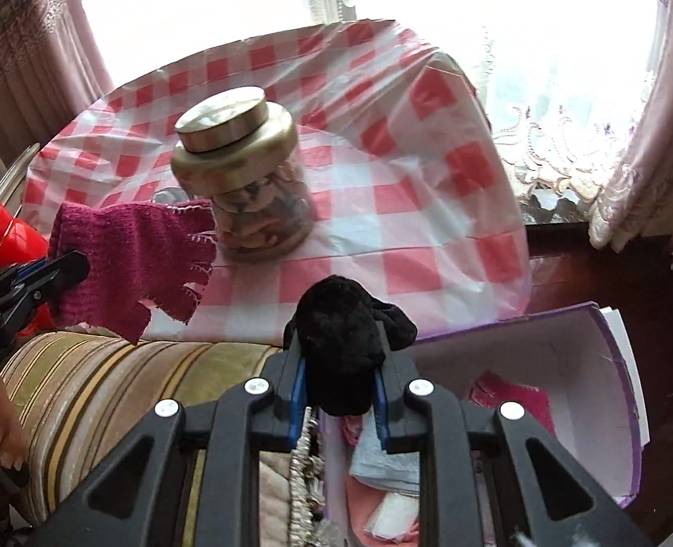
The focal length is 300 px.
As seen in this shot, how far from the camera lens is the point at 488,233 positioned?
1.001 ft

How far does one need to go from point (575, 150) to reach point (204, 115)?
45.00 inches

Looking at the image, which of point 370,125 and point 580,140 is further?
point 580,140

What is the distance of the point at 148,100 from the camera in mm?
560

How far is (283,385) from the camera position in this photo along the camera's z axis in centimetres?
8.4

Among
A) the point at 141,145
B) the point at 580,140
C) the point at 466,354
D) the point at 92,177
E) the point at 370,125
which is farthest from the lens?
the point at 580,140

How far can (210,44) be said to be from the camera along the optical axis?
1.797ft

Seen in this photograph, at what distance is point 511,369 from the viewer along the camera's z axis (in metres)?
0.325

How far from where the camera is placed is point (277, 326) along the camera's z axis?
0.975 ft

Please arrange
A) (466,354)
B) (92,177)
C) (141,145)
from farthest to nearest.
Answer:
(141,145), (92,177), (466,354)

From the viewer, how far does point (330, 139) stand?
465mm

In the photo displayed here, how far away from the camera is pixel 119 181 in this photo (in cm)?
52.7

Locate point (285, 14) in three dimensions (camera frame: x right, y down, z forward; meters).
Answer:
(-0.123, -0.593, 0.501)

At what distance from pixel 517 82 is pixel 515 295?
2.341 ft

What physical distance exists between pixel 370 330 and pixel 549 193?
1306mm

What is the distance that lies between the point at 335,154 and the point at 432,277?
25.5 centimetres

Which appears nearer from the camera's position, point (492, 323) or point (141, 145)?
point (492, 323)

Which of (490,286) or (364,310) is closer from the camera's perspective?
(364,310)

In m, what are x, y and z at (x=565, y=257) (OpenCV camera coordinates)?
(0.913, -0.046, 0.954)

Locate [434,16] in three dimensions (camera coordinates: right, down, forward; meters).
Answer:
(0.239, -0.620, 0.507)

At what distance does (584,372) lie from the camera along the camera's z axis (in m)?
0.258

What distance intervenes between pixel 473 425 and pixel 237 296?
293mm

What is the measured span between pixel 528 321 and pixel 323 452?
8.89 inches
